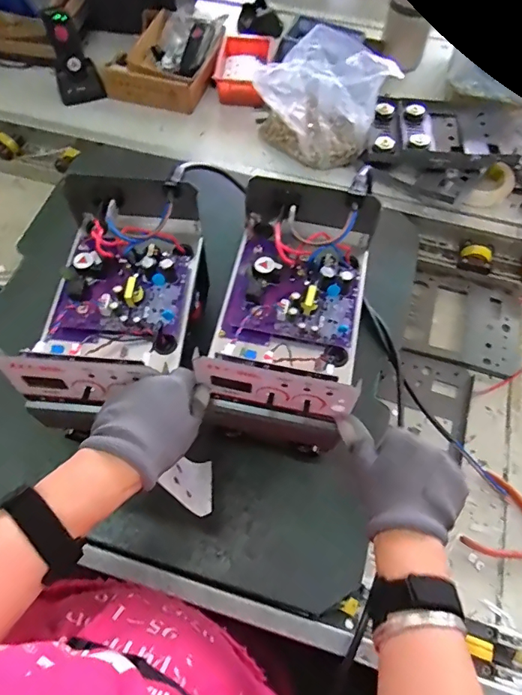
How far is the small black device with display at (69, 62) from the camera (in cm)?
82.3
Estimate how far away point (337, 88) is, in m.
0.669
